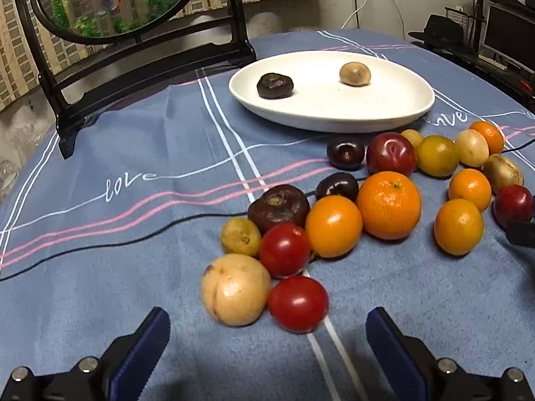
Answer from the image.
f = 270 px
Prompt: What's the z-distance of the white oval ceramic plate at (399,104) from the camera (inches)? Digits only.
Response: 11

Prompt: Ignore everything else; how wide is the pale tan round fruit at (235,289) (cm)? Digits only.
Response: 4

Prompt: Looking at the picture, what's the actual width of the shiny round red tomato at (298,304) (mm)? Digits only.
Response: 30

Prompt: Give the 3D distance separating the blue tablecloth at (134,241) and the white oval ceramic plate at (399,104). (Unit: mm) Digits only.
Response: 328

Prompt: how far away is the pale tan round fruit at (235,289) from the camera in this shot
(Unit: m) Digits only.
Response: 0.14

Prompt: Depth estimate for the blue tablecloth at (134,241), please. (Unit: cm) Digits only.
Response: 20

